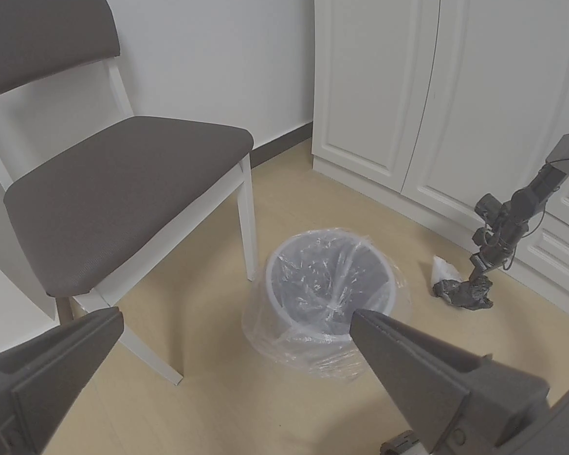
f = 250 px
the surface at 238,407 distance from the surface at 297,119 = 120.3 cm
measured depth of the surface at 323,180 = 108.0 cm
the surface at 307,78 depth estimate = 111.3 cm
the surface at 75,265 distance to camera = 20.1 cm
